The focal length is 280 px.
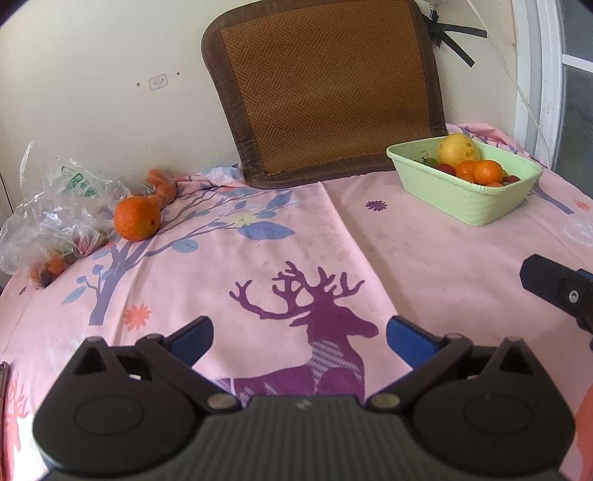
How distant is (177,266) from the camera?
27.8 cm

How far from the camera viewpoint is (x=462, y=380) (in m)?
0.06

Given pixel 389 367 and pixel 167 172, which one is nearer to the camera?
pixel 389 367

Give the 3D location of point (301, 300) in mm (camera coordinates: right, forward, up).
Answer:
(-1, 218, -37)

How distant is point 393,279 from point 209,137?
1.333ft

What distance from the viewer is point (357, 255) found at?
9.58 inches

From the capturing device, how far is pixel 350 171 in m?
0.41

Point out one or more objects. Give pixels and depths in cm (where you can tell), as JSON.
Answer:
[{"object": "pink tablecloth", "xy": [426, 259], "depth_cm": 23.2}, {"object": "crumpled plastic bag", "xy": [55, 207]}, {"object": "purple deer", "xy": [318, 326], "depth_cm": 19.6}, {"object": "little sticker", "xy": [158, 82], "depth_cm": 36.3}, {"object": "green bowl", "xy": [467, 197], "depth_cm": 23.7}, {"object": "carrot", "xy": [162, 187], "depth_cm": 44.2}]

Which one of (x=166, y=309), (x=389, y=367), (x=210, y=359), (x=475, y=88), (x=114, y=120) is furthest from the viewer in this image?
(x=475, y=88)

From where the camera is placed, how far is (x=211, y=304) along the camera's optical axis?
8.98 inches

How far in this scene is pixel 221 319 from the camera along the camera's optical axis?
21.4 cm

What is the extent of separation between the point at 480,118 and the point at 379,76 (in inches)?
10.72

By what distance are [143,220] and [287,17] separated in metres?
0.38

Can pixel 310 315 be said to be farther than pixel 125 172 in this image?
No

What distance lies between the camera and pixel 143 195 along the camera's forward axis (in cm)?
42.0

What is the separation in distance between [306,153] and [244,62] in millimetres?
198

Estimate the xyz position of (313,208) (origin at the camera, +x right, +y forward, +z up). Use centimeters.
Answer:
(1.2, 33.2, 5.6)

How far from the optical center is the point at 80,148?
0.39 metres
